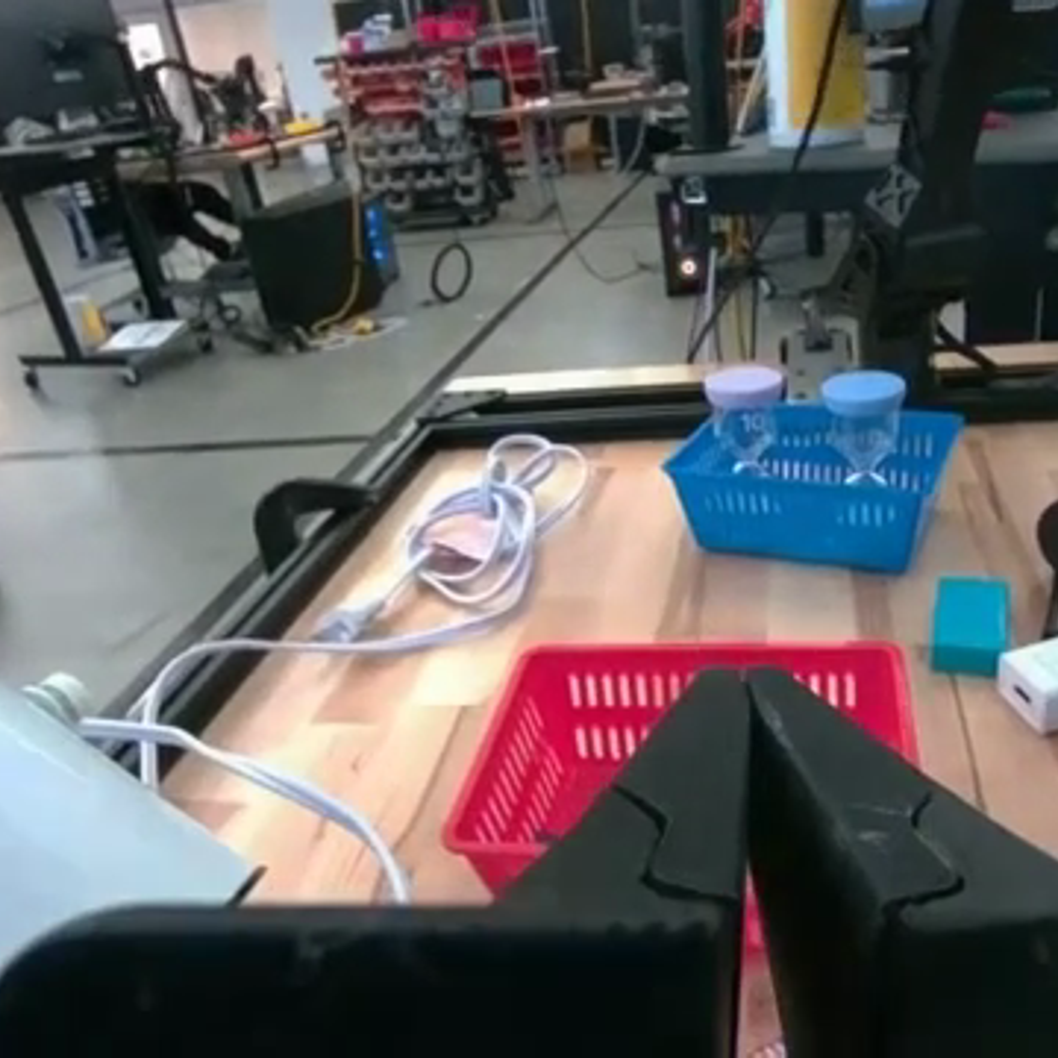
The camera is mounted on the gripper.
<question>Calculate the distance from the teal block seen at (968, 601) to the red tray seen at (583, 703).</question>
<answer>20.0 centimetres</answer>
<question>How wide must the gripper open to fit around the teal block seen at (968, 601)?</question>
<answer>3.5 centimetres</answer>
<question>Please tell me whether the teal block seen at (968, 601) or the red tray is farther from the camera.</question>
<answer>The teal block</answer>
